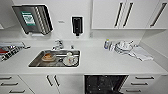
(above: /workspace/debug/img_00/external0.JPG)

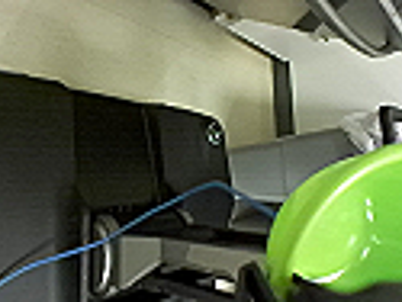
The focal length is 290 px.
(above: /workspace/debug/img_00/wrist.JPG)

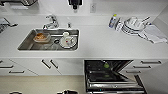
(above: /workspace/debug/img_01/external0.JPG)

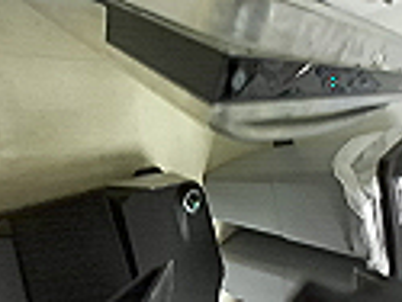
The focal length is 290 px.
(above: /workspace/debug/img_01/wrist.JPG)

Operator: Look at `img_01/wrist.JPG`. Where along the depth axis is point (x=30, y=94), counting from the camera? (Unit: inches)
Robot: It's roughly 30.6 inches from the lens.
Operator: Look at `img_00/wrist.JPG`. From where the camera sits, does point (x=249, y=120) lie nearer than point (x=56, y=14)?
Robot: No
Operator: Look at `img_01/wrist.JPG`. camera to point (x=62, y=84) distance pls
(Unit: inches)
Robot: I'd estimate 32.5 inches.
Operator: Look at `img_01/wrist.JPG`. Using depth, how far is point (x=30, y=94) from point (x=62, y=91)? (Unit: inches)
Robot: The distance is about 3.1 inches.
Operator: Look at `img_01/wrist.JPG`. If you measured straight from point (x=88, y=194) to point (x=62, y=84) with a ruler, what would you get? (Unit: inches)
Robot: Estimated: 14.2 inches.
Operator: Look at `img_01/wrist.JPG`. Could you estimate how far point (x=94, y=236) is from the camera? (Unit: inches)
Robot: Somewhere near 24.0 inches.
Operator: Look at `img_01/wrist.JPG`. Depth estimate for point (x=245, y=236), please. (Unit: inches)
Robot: Estimated at 45.9 inches.
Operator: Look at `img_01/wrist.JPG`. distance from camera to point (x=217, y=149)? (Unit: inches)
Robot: 47.4 inches or so.
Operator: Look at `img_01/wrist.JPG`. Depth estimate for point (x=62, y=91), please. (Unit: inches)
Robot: It's about 32.5 inches away.
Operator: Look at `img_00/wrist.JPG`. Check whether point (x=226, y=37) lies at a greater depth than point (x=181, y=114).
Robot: Yes
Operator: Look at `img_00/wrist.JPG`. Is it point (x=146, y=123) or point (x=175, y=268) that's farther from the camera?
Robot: I think point (x=146, y=123).
